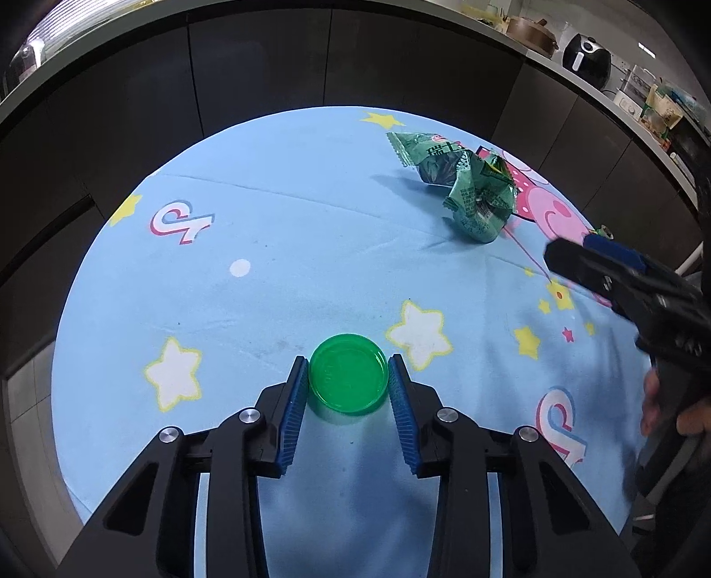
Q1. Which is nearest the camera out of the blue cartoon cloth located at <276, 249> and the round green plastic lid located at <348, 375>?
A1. The round green plastic lid.

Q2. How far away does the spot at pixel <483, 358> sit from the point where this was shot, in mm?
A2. 144 millimeters.

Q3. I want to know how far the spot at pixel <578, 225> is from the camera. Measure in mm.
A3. 239 millimeters.

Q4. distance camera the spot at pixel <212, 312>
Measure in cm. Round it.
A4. 14 centimeters.

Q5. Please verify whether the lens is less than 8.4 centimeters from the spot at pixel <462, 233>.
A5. No.

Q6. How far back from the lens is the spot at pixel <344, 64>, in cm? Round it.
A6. 56 centimeters.

